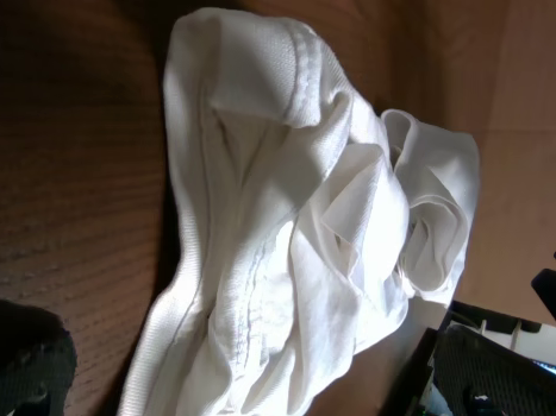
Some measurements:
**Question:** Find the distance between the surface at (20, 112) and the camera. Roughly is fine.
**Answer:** About 8 cm from the camera.

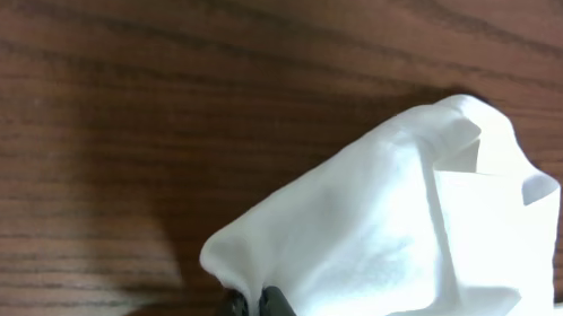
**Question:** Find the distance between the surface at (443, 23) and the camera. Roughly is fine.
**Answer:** About 15 cm from the camera.

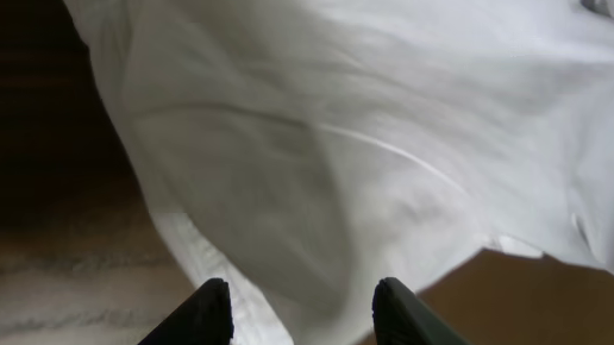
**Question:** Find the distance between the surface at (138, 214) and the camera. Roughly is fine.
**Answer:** About 13 cm from the camera.

